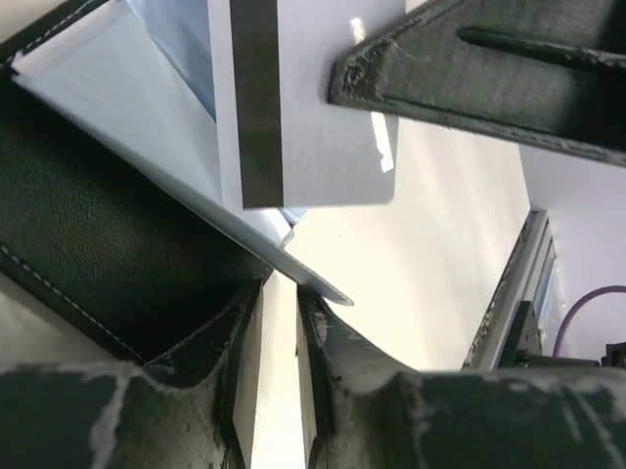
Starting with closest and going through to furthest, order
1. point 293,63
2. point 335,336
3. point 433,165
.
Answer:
point 335,336 < point 293,63 < point 433,165

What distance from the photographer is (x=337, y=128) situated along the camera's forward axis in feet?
0.408

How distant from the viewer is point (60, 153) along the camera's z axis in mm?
103

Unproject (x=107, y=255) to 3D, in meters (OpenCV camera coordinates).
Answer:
(-0.056, 0.006, 0.111)

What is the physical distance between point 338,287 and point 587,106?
0.385 feet

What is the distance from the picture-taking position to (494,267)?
39.4cm

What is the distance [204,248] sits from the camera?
0.451 feet

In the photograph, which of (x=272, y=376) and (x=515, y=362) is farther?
(x=515, y=362)

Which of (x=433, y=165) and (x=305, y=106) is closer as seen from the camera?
(x=305, y=106)

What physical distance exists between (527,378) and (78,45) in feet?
0.377

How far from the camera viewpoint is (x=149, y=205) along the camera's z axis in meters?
0.122

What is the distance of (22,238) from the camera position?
9.5cm

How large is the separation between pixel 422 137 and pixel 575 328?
21.76 inches

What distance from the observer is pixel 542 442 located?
0.102 feet

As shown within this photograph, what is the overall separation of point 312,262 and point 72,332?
0.336 feet

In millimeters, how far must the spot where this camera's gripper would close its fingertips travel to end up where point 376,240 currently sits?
94

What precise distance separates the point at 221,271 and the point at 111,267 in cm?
3.9

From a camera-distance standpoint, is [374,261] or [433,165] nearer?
[374,261]

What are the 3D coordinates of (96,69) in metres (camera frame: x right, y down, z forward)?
(-0.055, -0.042, 0.103)

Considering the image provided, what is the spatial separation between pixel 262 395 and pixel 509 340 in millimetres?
315

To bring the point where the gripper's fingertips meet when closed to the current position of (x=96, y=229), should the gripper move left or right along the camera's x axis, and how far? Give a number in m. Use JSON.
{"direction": "left", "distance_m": 0.045}

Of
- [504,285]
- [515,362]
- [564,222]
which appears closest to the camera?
[515,362]

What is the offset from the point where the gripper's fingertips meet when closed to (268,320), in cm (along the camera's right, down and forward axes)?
(-0.4, 1.4, 1.2)

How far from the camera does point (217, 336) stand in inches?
3.59

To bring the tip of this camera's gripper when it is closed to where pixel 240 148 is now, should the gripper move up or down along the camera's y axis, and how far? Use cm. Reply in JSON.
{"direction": "up", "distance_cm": 4.4}

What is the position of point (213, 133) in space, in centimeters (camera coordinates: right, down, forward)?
(-3.1, -3.1, 12.9)

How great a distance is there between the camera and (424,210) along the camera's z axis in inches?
11.19
